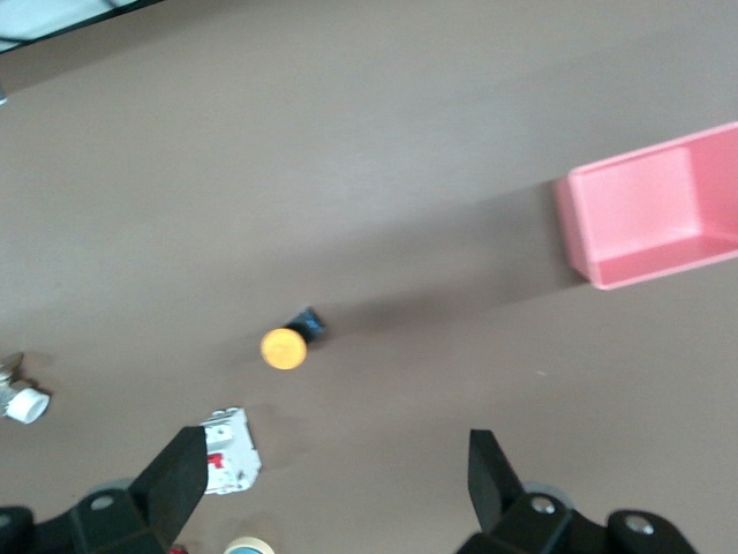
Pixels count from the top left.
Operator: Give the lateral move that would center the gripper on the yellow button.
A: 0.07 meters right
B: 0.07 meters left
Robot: B
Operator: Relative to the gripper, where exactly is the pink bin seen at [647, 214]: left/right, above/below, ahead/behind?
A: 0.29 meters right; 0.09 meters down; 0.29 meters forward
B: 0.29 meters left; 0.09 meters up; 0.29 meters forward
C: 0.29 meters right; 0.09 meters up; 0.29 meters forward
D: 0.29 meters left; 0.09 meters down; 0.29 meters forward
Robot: C
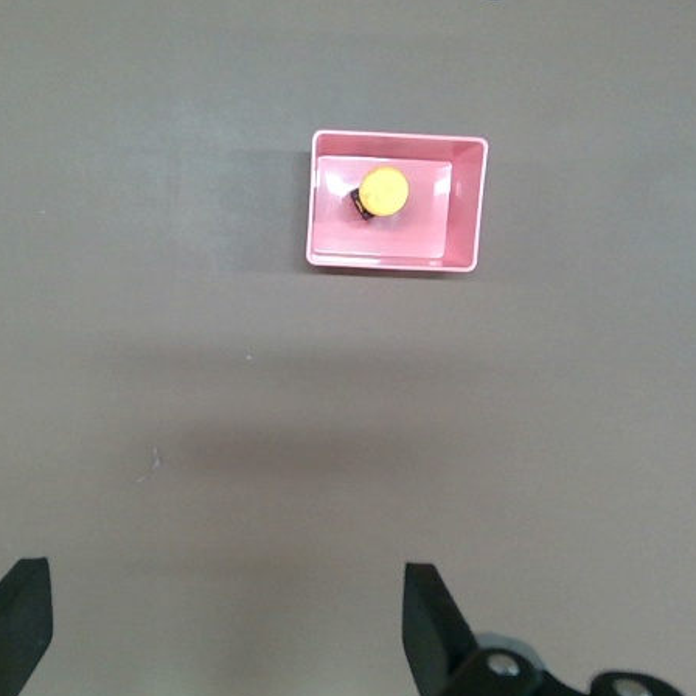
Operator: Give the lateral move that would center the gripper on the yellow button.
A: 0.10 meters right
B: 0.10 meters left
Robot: A
